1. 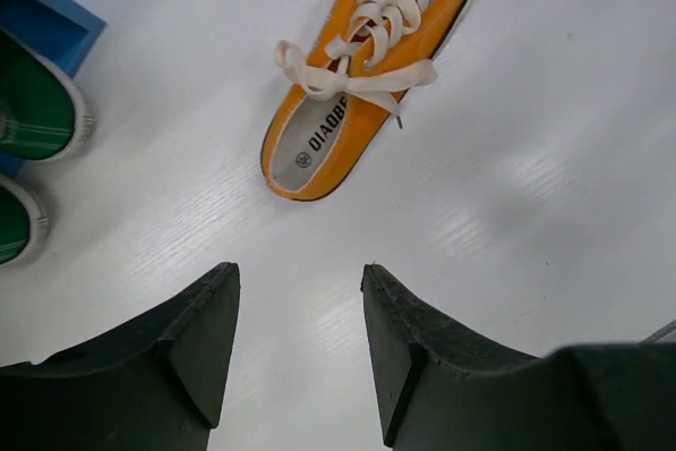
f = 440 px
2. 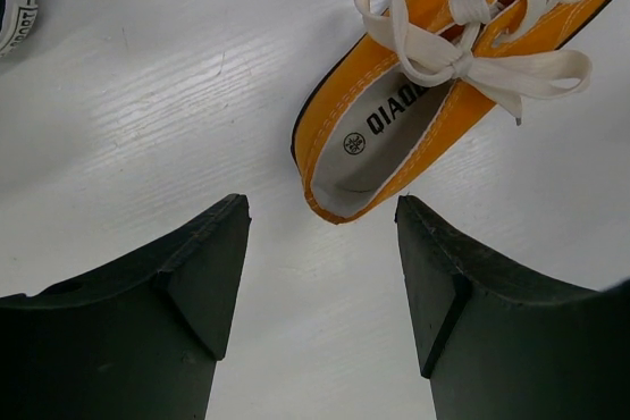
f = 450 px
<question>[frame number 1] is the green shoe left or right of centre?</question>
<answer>Left.</answer>
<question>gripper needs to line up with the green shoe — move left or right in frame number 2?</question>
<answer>Left.</answer>
